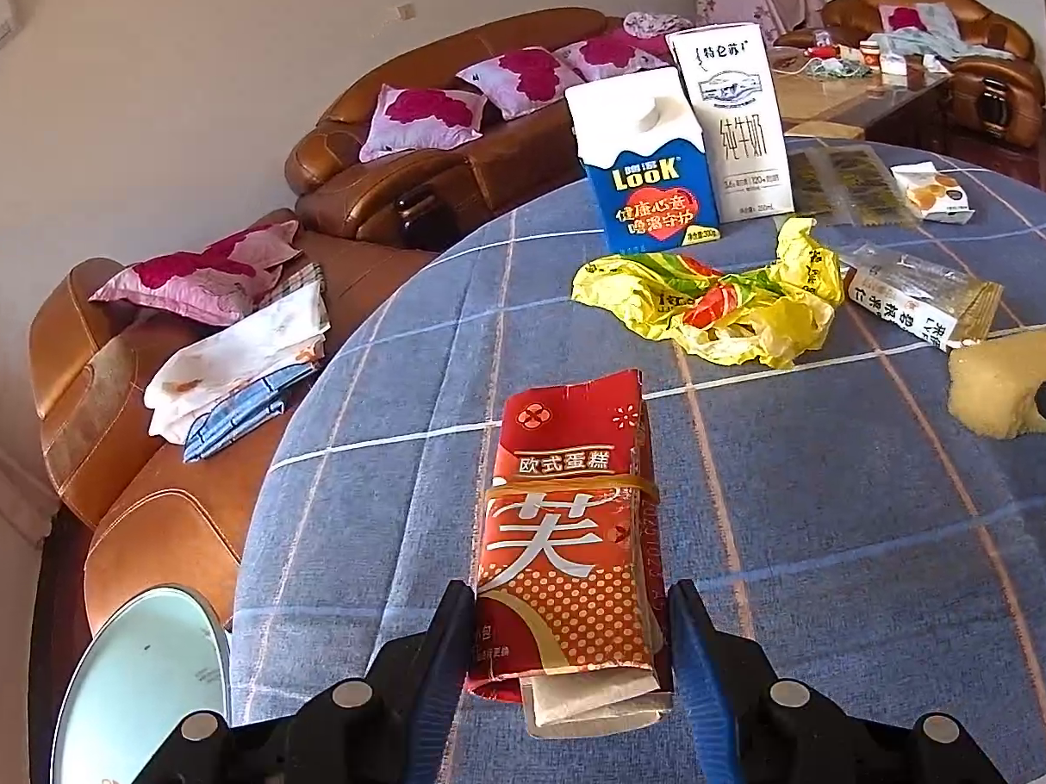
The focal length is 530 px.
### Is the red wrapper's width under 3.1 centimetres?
No.

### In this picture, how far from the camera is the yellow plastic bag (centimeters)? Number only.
18.8

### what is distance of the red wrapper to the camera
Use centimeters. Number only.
11.5

